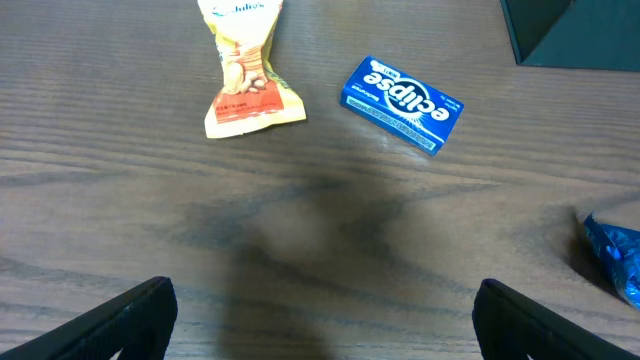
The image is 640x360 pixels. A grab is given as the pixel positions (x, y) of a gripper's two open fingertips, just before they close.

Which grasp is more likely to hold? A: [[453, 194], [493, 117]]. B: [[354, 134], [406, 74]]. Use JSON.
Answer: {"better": "B", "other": "misses"}

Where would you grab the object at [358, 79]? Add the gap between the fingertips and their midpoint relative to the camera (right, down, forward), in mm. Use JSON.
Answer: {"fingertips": [[376, 155], [420, 74]], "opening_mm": 79, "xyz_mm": [55, -49, 232]}

